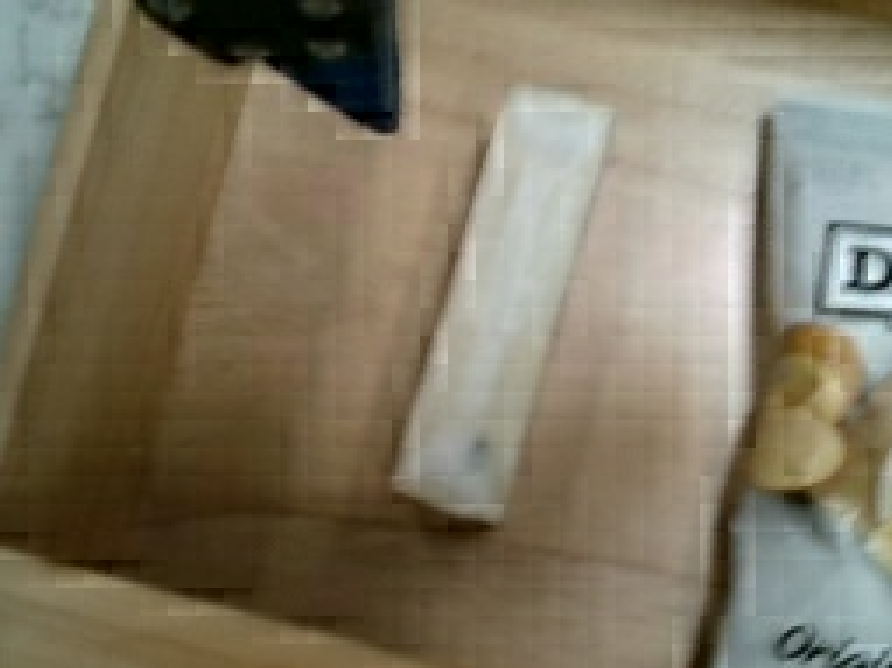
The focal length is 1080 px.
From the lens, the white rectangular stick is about 11.5 inches away.
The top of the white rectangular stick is 2.4 inches above the counter.
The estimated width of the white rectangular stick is 1.1 inches.
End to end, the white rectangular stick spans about 4.6 inches.
